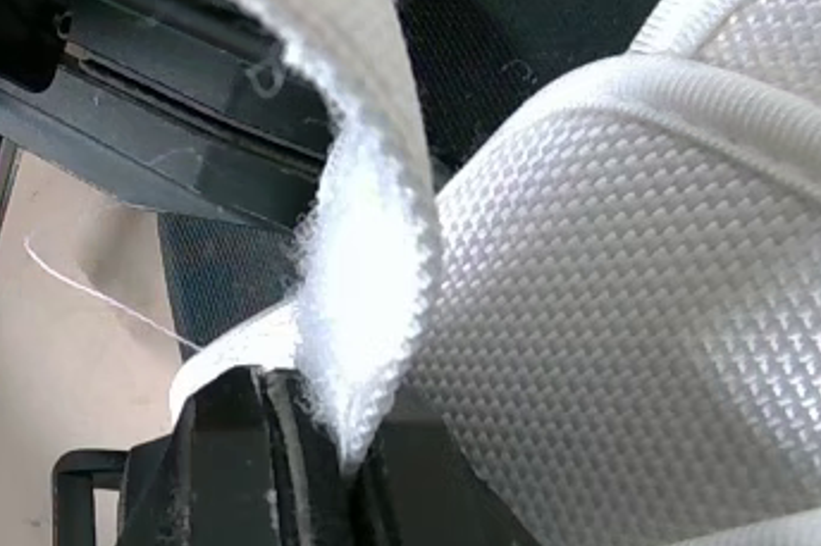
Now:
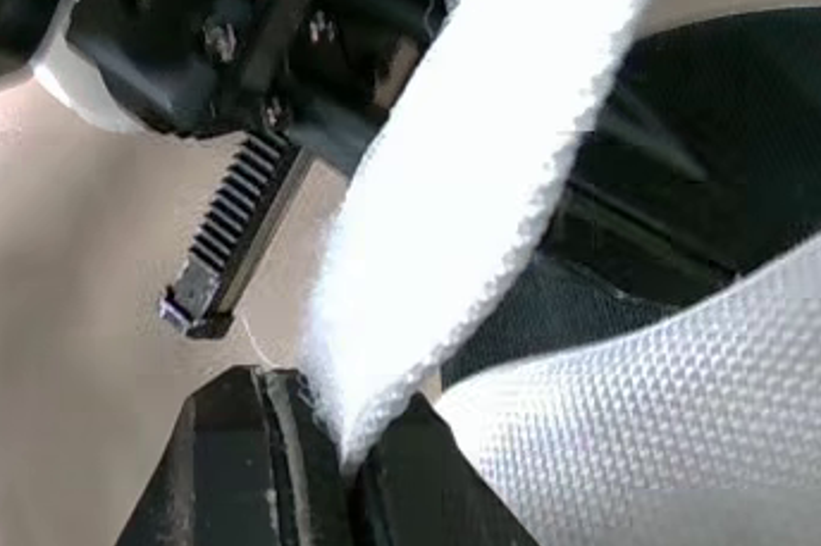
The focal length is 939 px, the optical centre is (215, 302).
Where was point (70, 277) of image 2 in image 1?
out of view
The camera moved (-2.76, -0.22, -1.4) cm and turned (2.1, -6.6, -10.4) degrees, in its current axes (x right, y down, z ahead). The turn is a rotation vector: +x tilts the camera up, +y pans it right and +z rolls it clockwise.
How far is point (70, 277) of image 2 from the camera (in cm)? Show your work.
Same point in image 1: out of view, so can't triangulate
Estimated depth ≈ 30.6 cm
